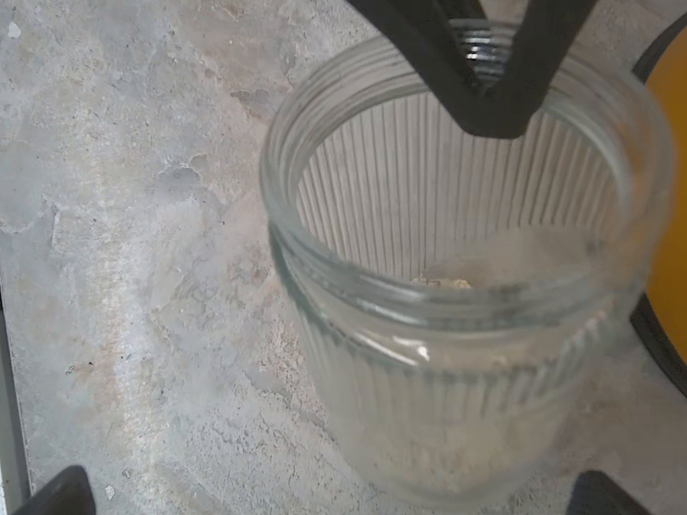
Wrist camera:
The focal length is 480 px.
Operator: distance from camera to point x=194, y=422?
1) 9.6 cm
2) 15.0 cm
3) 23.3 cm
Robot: 3)
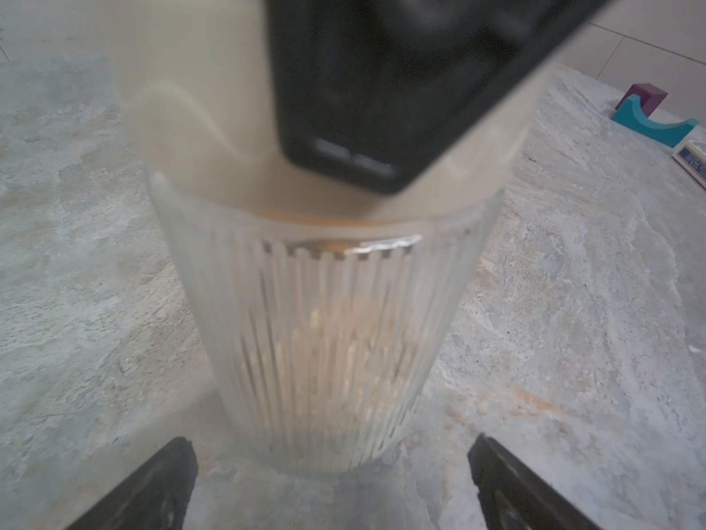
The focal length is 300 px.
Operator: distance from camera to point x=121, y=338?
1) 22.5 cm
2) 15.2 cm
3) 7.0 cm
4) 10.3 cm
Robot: 2)
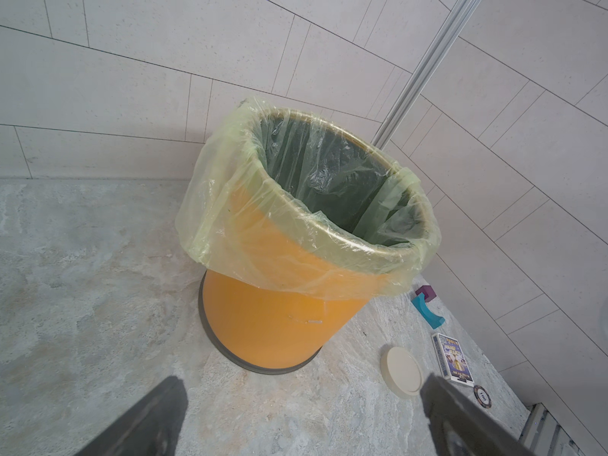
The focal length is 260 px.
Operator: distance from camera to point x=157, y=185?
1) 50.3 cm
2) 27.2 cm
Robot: 1)
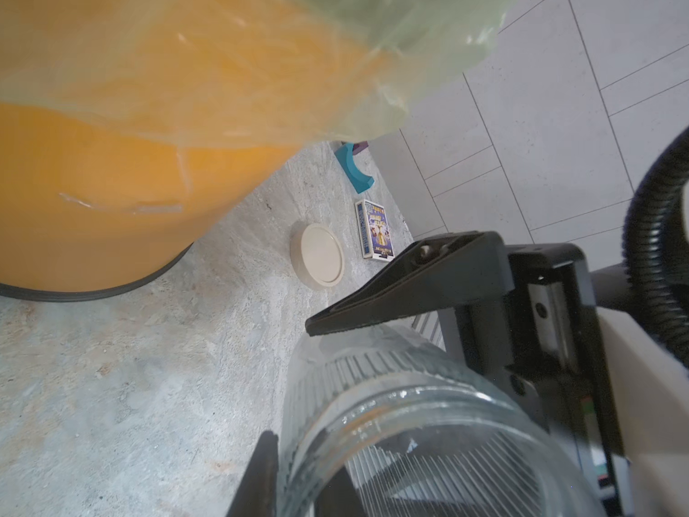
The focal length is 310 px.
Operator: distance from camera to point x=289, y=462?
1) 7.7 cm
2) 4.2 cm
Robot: 1)
